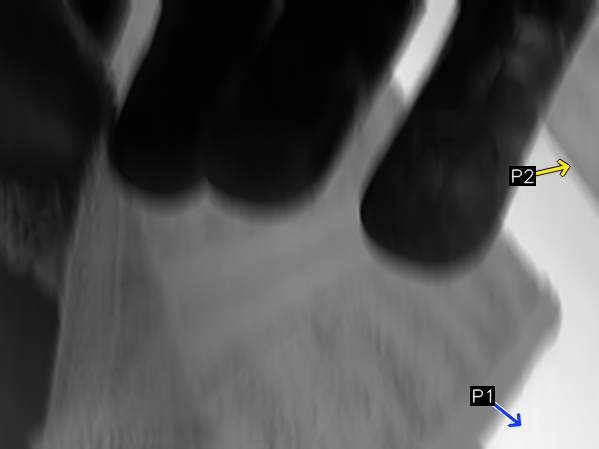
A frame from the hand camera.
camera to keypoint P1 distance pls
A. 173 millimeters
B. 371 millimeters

B. 371 millimeters

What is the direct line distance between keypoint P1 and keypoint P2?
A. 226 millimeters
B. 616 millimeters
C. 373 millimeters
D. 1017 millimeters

C. 373 millimeters

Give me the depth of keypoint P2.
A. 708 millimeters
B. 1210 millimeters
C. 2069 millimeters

A. 708 millimeters

